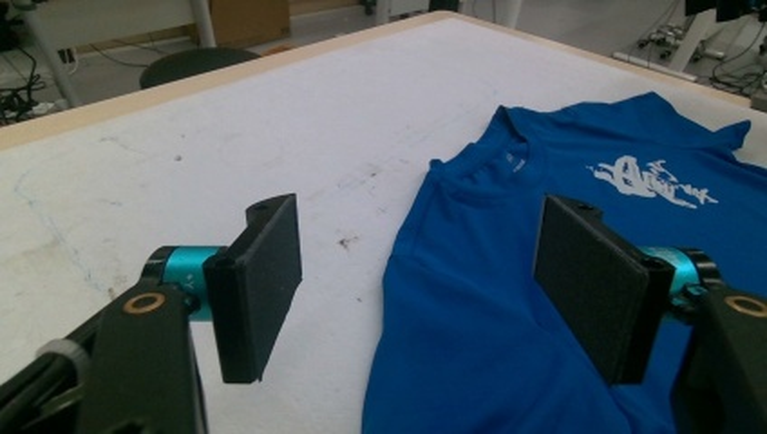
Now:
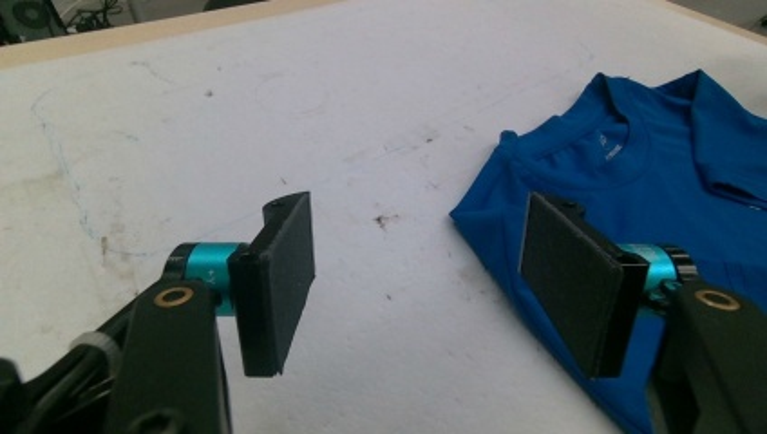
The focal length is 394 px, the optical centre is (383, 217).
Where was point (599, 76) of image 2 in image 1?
[501, 108]
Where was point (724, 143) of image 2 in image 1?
[600, 149]
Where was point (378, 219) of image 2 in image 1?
[342, 242]
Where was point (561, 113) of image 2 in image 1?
[476, 140]
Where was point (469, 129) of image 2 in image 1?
[404, 161]
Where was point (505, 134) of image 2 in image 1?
[433, 162]
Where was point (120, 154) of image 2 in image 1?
[108, 219]
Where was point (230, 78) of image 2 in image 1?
[194, 143]
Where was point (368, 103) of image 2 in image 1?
[318, 151]
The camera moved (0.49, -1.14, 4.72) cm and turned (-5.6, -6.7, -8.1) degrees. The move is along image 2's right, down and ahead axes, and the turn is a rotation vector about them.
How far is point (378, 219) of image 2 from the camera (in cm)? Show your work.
Match in image 1: (342, 242)
Lens distortion: small
Without the rotation = (342, 242) rotated by (5.6, 6.7, 8.1) degrees = (388, 201)
Shift in y = 201 - 219 = -18 px
Pixels from centre = 201 - 217 = -16 px
Depth = (focal length × move down - pixels from centre × move ahead) / shift = (394 × (-1.14) - (-16) × 4.72) / (-18) = (-449.16 - (-75.52)) / (-18) = -373.64 / (-18) = 20.8 cm
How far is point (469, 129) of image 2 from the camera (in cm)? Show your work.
Match in image 1: (404, 161)
Lens distortion: small
Without the rotation = (404, 161) rotated by (5.6, 6.7, 8.1) degrees = (462, 127)
Shift in x = 462 - 469 = -7 px, too small to triangulate
Depth ≈ 26.3 cm
